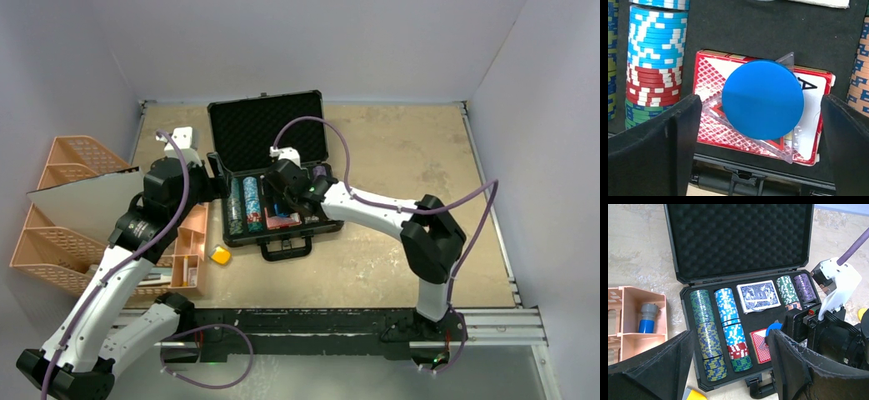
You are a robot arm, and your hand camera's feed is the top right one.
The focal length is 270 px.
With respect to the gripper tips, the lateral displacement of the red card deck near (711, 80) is 34 millimeters left.
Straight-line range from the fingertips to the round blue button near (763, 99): 8 millimeters.
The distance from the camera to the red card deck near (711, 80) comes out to 177 millimeters.
